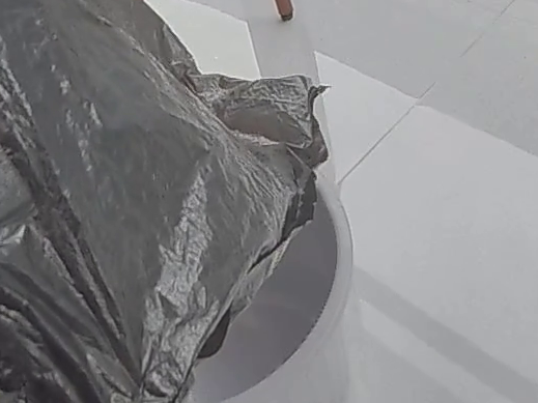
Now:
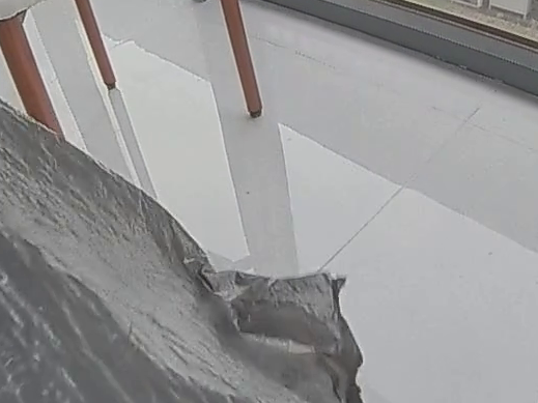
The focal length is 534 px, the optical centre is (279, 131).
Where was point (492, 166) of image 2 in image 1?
[523, 79]
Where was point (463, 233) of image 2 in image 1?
[494, 144]
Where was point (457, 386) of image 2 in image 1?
[491, 296]
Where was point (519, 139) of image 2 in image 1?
out of view
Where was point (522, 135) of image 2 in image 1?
out of view
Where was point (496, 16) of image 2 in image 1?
out of view
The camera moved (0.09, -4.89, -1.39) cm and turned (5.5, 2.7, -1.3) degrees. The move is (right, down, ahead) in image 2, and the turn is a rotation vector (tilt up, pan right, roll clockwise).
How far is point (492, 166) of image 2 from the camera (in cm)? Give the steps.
Same point in image 1: (523, 79)
Lens distortion: too large to triangulate
Depth ≈ 77.7 cm
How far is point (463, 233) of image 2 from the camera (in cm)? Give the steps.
Same point in image 1: (494, 144)
Lens distortion: too large to triangulate
Depth ≈ 68.9 cm
